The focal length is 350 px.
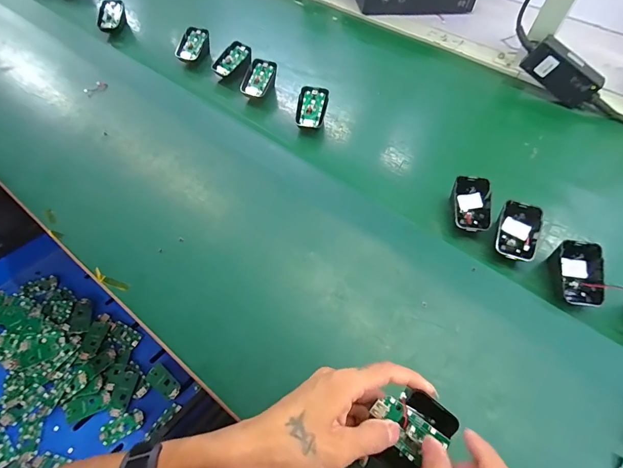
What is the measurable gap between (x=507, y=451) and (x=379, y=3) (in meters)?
0.776

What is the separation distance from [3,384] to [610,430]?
792mm

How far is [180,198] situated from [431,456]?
0.390 m

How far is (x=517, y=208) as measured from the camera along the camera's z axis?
430 millimetres

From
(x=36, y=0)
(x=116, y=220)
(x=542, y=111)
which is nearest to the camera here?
(x=116, y=220)

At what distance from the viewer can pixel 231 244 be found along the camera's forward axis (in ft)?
1.411

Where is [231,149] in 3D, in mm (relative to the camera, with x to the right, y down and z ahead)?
(-119, -124, 515)

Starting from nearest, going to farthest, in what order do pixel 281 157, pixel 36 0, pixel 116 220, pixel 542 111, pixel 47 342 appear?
pixel 116 220, pixel 281 157, pixel 47 342, pixel 542 111, pixel 36 0

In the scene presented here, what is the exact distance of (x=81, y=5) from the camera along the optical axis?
80.4cm

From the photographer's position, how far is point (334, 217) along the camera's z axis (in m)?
0.448

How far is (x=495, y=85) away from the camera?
67.9 cm

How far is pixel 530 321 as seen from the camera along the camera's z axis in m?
0.396

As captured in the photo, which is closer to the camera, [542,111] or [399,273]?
[399,273]

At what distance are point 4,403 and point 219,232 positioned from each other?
0.455 metres

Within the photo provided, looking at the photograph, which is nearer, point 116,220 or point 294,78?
point 116,220

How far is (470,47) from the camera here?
68.3cm

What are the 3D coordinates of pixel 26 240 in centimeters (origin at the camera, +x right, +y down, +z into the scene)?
(-50.4, 1.1, 60.6)

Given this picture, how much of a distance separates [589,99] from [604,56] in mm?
206

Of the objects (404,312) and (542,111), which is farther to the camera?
(542,111)

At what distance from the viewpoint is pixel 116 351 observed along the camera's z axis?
1.888 ft

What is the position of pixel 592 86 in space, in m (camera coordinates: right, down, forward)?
(0.433, -0.228, 0.565)

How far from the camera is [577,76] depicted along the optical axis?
0.564 m

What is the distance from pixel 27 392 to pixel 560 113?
3.237 ft
